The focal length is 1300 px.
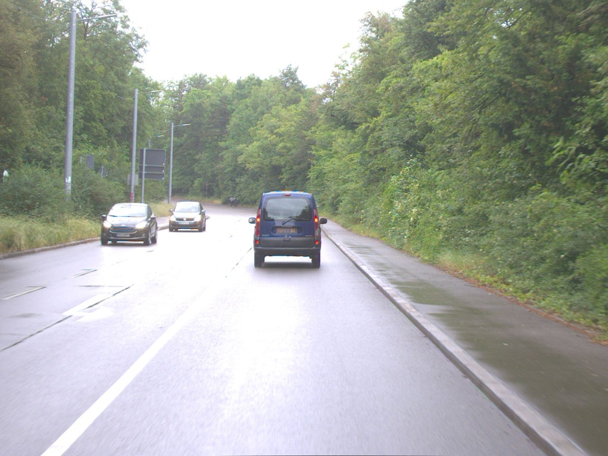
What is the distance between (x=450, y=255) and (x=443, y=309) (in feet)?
43.2

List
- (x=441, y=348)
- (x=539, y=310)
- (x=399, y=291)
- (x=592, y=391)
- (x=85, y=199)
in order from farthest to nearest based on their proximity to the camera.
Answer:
(x=85, y=199) → (x=399, y=291) → (x=539, y=310) → (x=441, y=348) → (x=592, y=391)

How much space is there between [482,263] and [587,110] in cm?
818

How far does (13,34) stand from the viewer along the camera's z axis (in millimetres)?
34466

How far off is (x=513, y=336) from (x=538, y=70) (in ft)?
22.7

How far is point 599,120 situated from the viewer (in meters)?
18.1

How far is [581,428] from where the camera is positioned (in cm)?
856

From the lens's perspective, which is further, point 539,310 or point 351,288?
point 351,288

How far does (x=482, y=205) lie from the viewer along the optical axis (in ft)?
103

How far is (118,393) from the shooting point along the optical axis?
1047cm

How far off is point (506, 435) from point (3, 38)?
2745 cm

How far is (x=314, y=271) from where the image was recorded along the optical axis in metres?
29.9

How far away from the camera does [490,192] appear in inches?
1266

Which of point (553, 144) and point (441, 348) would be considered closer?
point (441, 348)

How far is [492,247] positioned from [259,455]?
2199 centimetres

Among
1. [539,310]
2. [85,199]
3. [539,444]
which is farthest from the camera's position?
[85,199]

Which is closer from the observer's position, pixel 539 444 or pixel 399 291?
pixel 539 444

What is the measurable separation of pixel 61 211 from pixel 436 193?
12.9m

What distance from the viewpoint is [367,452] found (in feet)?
26.7

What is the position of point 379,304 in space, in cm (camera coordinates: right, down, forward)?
(117, 117, 1995)

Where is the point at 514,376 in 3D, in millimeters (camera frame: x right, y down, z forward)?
(1794, 1260, 11094)

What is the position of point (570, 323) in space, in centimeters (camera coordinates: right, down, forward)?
(335, 120, 1634)

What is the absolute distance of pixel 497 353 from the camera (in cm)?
1293
